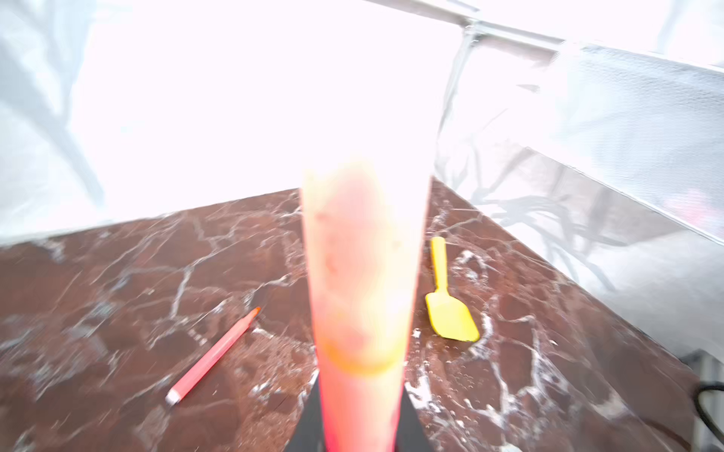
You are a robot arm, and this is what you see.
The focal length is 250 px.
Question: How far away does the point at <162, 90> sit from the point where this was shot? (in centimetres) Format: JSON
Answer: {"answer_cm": 39.4}

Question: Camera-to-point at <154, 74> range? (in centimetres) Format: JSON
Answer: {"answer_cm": 37.8}

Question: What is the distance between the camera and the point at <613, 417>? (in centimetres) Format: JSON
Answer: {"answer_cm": 35.4}

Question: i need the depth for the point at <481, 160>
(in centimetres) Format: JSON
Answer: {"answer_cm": 73.4}

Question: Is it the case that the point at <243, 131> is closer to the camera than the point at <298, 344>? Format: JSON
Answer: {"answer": false}

